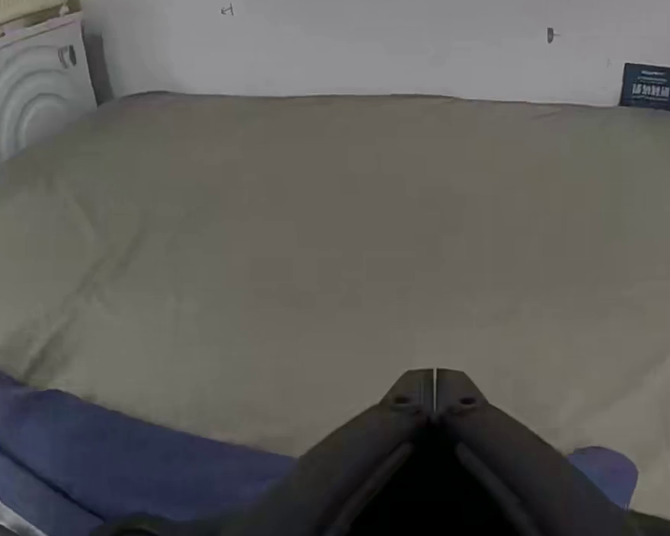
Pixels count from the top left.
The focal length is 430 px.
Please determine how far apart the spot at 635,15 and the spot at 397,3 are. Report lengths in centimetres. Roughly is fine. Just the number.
66
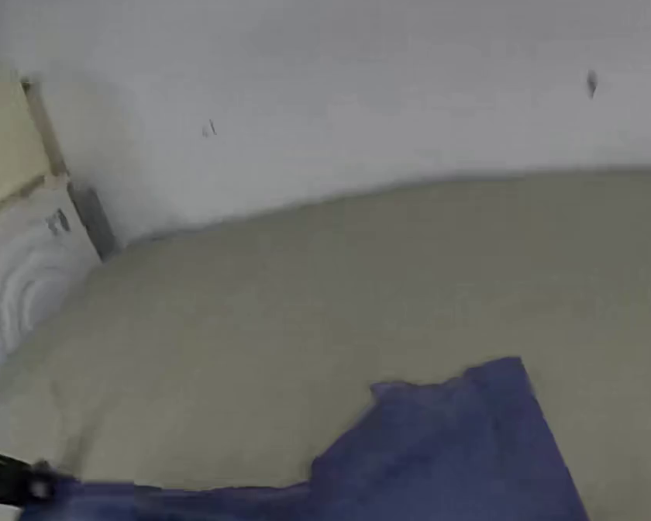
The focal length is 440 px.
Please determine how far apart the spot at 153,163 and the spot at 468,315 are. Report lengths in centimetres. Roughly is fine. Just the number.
125
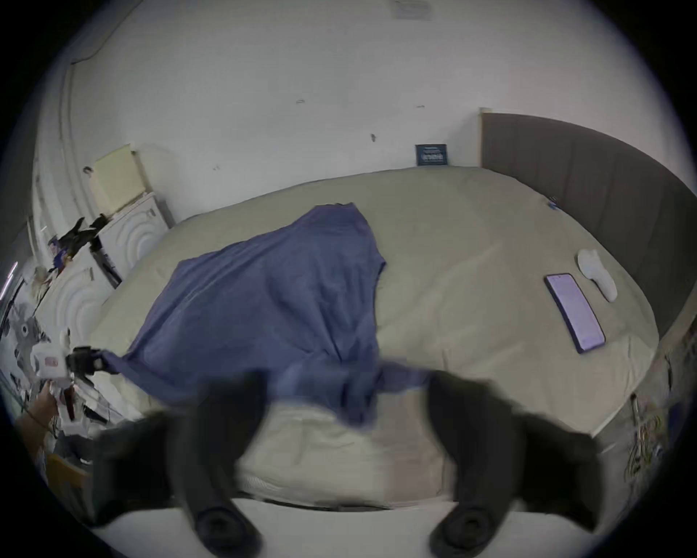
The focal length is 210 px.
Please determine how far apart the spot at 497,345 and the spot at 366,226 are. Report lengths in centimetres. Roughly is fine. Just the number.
36
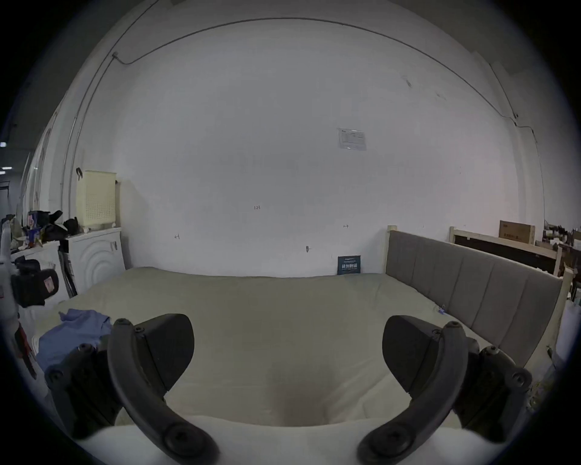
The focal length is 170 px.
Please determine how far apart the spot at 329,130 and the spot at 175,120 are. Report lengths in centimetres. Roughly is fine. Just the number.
123
